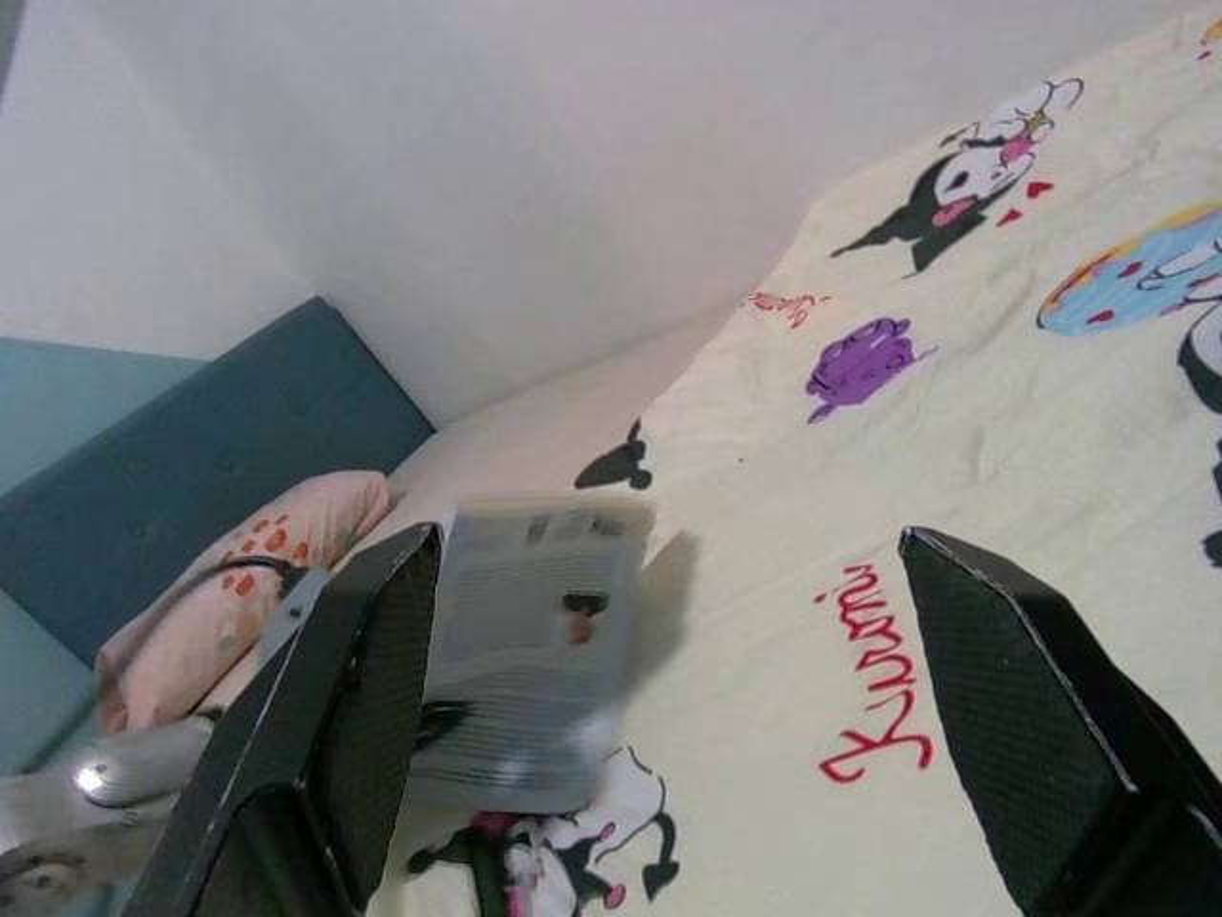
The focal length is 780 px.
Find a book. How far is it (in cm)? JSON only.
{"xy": [537, 640], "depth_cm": 42.3}
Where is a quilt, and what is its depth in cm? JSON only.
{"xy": [917, 497], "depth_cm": 41.5}
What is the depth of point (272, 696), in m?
0.07
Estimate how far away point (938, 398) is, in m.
0.50
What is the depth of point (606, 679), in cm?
41.5
